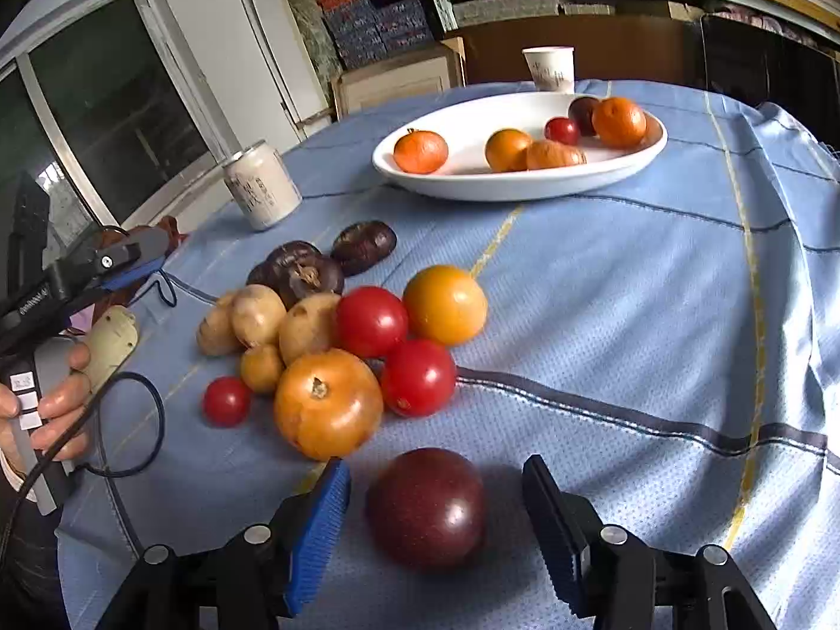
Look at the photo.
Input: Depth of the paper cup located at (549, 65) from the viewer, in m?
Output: Maybe 0.348 meters.
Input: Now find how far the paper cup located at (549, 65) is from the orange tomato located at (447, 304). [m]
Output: I get 0.455 meters.
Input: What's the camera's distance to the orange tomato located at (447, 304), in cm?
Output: The depth is 15.1 centimeters.
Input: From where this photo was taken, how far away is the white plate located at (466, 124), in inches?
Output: The depth is 13.3 inches.
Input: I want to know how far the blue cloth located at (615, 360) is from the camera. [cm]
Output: That's 14.3 centimeters.
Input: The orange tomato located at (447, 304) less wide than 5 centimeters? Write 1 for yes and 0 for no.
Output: 1
